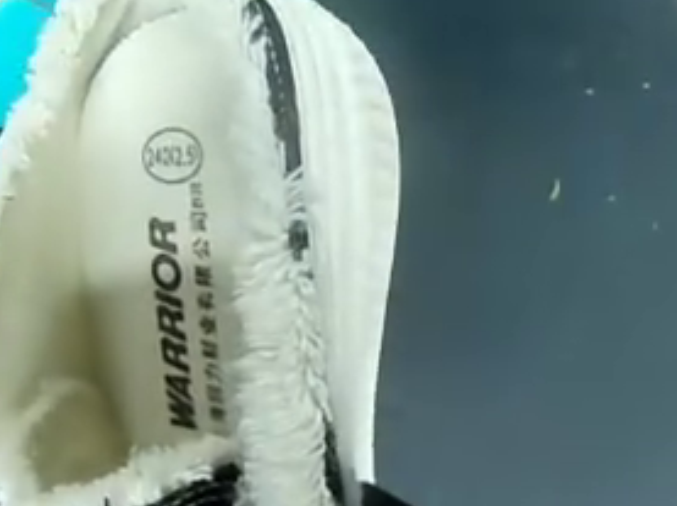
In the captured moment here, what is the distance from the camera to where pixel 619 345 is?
11.27 inches

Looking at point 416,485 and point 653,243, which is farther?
point 416,485

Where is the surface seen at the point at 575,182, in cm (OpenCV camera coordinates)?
(14.8, -4.7, 29.9)

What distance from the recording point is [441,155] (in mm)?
322

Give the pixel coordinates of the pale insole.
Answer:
(152, 279)

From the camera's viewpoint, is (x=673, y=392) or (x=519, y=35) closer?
(x=673, y=392)

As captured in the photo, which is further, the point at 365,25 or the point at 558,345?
the point at 365,25

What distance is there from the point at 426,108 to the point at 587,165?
11.0 centimetres

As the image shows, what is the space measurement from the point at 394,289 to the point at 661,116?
0.706 ft

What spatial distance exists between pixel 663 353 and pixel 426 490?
18.1 cm

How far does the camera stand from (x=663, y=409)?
0.902 ft

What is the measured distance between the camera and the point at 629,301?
0.938 ft

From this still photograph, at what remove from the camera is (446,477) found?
0.310 m

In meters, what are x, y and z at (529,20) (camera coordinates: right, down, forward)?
(0.128, -0.161, 0.311)

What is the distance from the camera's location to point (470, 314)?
1.026 feet

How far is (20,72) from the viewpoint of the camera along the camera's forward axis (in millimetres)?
304

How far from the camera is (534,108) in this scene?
0.308m

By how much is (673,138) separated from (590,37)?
8.6 cm
